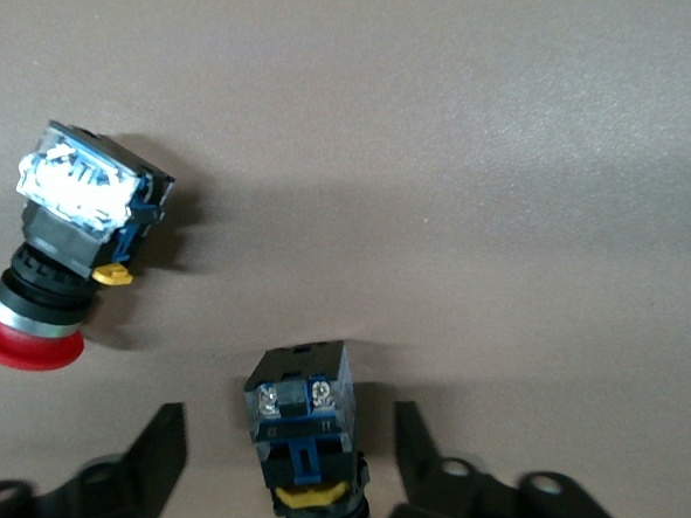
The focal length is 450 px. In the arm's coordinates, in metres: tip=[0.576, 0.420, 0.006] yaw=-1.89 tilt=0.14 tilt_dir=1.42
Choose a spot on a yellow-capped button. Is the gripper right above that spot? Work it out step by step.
Yellow-capped button: pixel (306, 427)
Going straight down, the gripper lands at: (289, 418)
Error right in the picture ≈ 0.010 m
Error up in the picture ≈ 0.012 m
Picture right, in the arm's axes = (cos(yaw), sin(yaw)) = (cos(-1.89), sin(-1.89)) = (-0.314, -0.949)
Picture up, in the arm's axes = (-sin(yaw), cos(yaw)) = (0.949, -0.314)
Move = error right × picture right + error up × picture up = 0.010 × (-0.314, -0.949) + 0.012 × (0.949, -0.314) = (0.008, -0.013) m
Goal = tip + move = (0.576, 0.420) + (0.008, -0.013) = (0.584, 0.407) m
Distance to move = √(0.008² + (-0.013)²) = 0.015 m
Lined up (within 0.02 m)? 0.015 < 0.02, so yes
